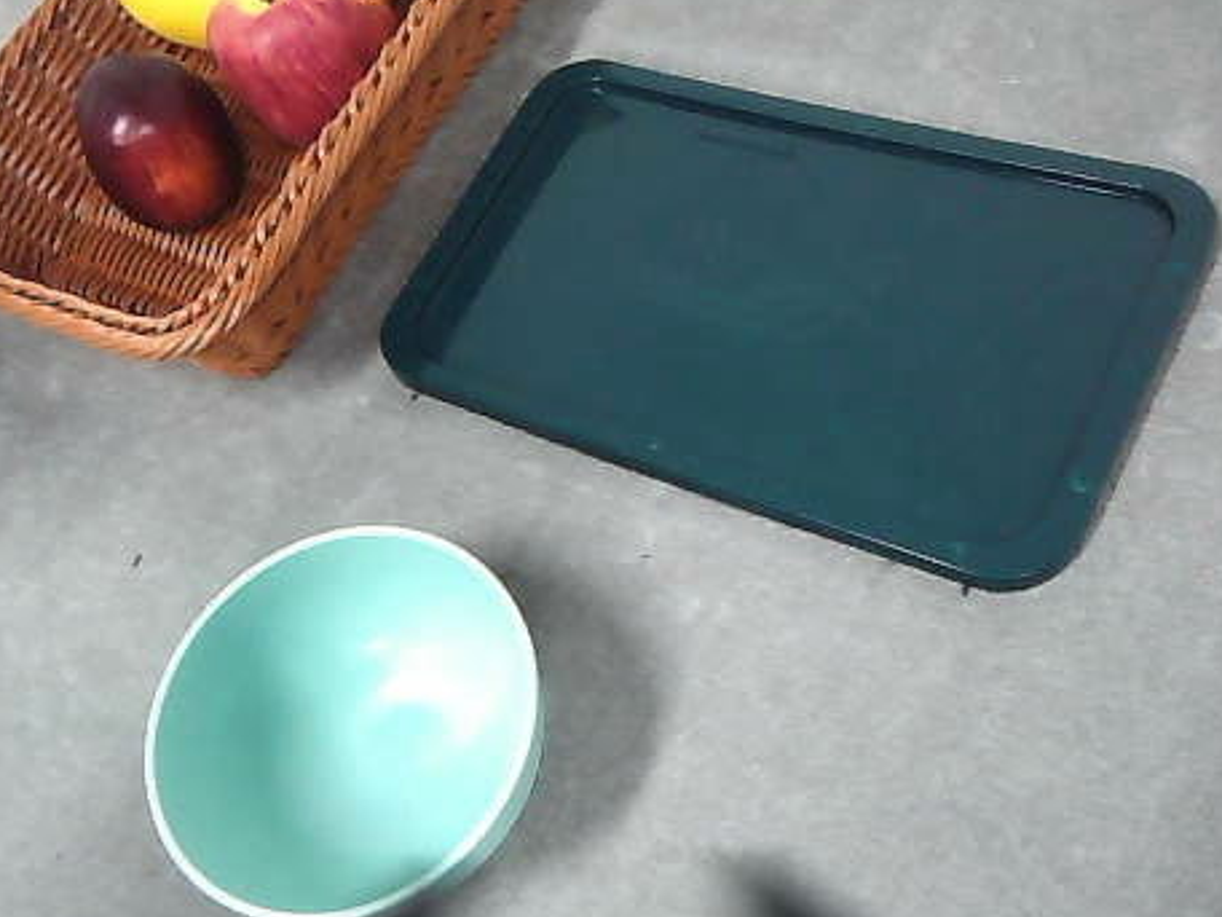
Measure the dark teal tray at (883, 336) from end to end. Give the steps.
Physical size ≈ 26.7 cm
Opposite edges: (477, 177), (1142, 403)
Apparent size = √((1142 − 477)² + (403 − 177)²) = 702 px
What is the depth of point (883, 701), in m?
0.365
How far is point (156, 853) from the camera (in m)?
0.406
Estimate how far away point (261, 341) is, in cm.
46.1
